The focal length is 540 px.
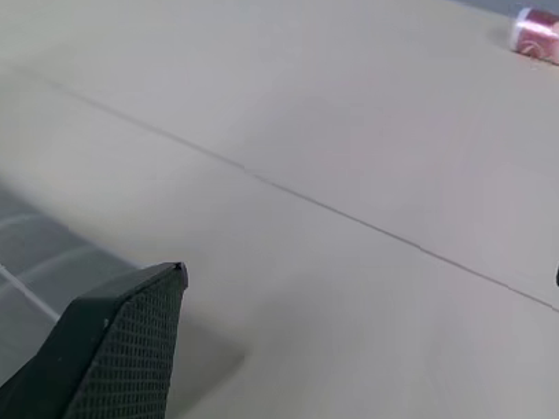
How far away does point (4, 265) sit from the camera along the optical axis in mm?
224

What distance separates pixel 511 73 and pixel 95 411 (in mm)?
464

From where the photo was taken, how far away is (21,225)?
25.3 centimetres

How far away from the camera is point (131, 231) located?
0.28 meters

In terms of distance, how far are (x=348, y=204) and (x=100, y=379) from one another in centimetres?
25.0

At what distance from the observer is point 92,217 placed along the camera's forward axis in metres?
0.28

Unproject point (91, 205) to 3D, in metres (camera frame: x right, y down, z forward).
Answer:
(-0.099, -0.002, 0.296)

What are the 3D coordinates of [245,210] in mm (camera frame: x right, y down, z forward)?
(-18, 1, 301)

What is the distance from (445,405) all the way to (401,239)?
4.03 inches

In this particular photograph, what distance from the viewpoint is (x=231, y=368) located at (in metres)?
0.21

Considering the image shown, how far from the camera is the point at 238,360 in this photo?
0.22 m

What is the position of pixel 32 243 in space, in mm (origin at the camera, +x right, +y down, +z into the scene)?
(-107, 15, 243)

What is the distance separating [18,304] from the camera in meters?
0.21

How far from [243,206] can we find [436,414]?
15.4cm

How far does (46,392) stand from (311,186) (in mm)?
265

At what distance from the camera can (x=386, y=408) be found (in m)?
0.20

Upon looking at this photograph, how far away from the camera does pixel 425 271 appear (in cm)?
26.6

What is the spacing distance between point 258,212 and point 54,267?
11.0cm
